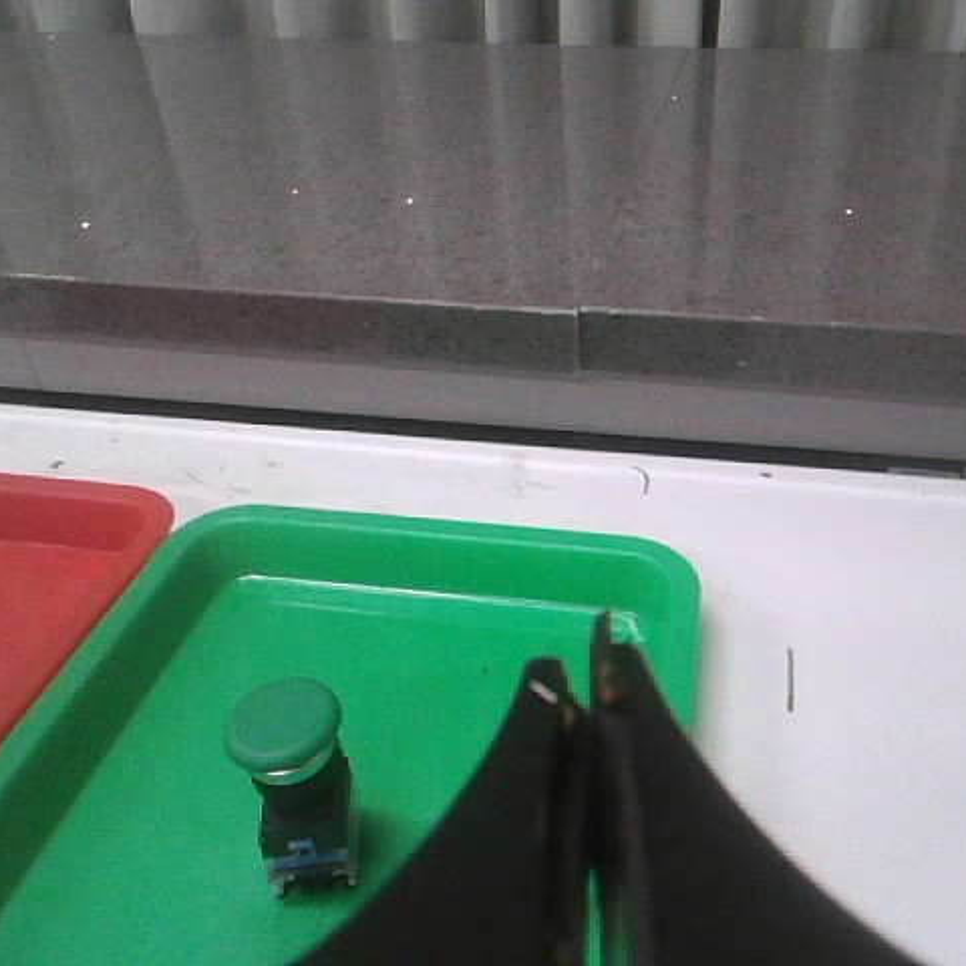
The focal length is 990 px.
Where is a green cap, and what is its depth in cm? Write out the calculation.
Position in the image: (280, 733)
Edges: (259, 778), (308, 679)
Size in pixels = √((308 - 259)² + (778 - 679)²) = 110 px
True size ≈ 3.6 cm
Distance = focal length × true size / size in pixels = 990 × 3.6 / 110 = 32.4 cm
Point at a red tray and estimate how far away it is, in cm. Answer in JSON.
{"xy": [35, 554], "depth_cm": 52.5}
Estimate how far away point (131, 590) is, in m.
0.45
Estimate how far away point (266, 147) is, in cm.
79.4
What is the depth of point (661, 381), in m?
0.56
